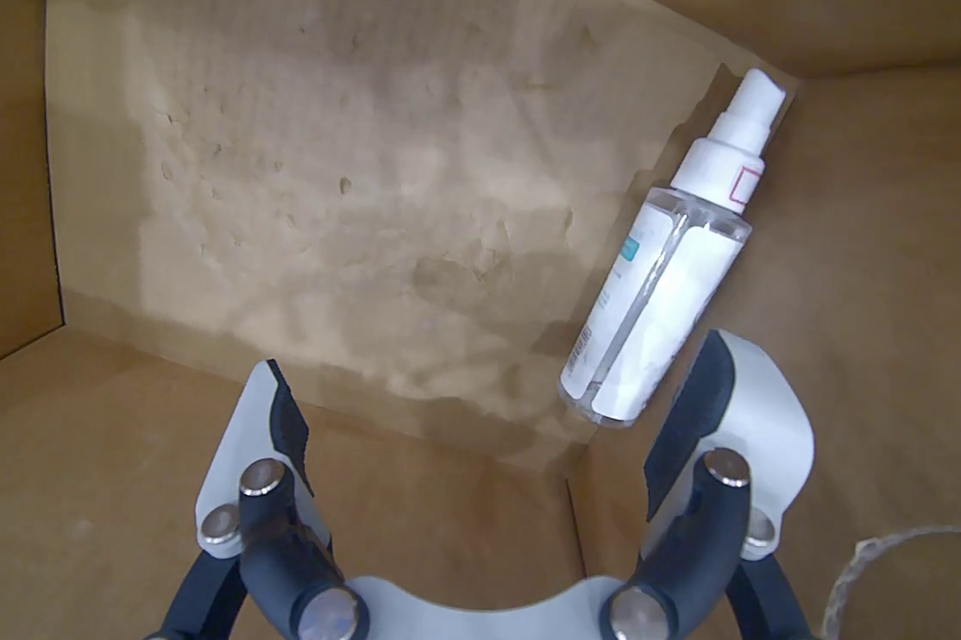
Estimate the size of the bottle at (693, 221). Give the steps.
Actual size: about 14.3 cm
Edges: (579, 411), (777, 85)
Size in the image = sqrt((777 - 579)^2 + (411 - 85)^2) = 381 px
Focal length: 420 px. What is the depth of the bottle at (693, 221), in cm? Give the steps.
Distance = focal length * actual size / size in the image = 420 * 14.3 / 381 = 15.8 cm
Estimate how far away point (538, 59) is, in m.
0.153
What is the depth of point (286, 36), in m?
0.150
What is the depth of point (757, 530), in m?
0.074
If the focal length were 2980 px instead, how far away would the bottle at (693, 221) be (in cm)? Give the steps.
Distance = focal length * actual size / size in the image = 2980 * 14.3 / 381 = 111.8 cm
